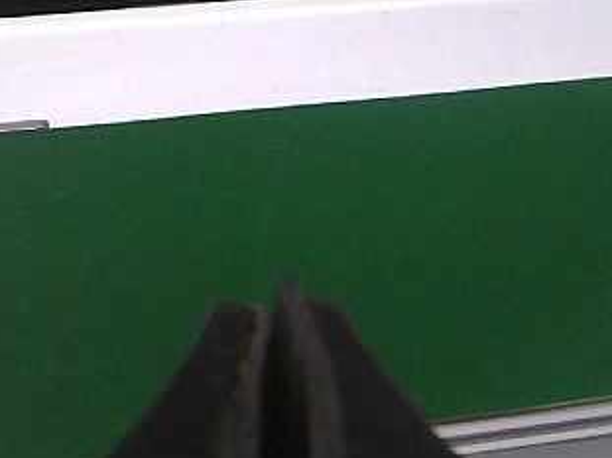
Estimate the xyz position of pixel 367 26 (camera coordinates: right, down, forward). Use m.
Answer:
(0.035, -0.116, 0.548)

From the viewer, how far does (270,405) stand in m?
0.109

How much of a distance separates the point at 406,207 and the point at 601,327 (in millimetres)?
80

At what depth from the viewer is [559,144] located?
39.2 cm

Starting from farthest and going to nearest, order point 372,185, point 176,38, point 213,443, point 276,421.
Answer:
point 176,38
point 372,185
point 276,421
point 213,443

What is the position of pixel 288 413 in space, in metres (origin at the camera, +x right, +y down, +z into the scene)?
(-0.002, 0.020, 0.108)

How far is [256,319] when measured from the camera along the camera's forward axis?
0.363 ft

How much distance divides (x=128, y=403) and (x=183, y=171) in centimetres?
10.1

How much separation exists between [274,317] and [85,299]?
222mm

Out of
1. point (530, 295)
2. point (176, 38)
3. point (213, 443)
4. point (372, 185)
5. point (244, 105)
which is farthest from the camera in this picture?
point (176, 38)

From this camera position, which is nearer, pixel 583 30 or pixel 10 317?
pixel 10 317

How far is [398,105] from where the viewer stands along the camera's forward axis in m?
0.403

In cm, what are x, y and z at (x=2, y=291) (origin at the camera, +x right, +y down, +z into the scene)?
(-10.4, 2.1, 33.1)

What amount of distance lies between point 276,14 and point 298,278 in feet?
0.825

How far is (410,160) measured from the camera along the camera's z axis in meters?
0.383

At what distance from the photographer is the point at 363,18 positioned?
552mm

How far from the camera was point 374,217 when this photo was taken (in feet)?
1.189

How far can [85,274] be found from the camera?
338 mm

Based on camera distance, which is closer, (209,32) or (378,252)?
(378,252)

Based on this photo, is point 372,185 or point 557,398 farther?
point 372,185

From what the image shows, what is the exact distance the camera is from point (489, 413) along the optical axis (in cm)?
31.4

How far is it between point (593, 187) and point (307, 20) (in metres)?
0.228

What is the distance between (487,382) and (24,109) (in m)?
0.285
